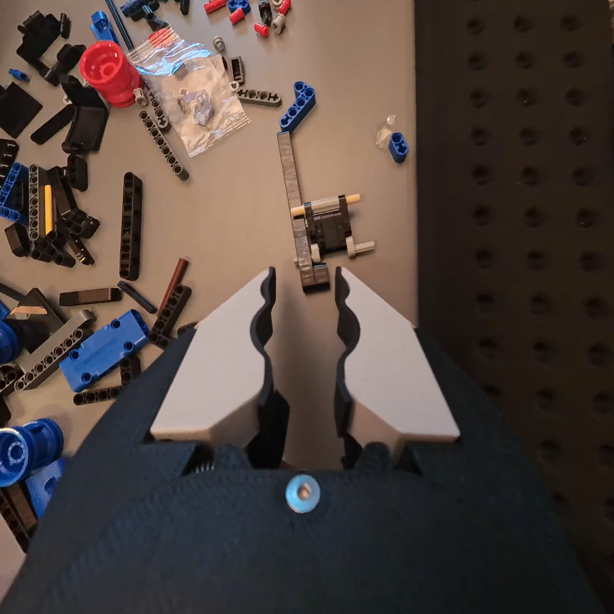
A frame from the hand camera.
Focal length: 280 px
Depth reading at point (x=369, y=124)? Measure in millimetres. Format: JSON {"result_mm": 171}
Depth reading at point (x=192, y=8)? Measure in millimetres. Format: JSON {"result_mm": 194}
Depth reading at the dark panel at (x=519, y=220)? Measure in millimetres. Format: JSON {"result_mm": 137}
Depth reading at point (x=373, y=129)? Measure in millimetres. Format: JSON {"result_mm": 171}
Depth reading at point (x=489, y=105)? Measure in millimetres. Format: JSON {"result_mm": 143}
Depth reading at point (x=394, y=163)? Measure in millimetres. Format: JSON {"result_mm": 167}
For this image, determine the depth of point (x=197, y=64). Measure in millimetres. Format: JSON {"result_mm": 188}
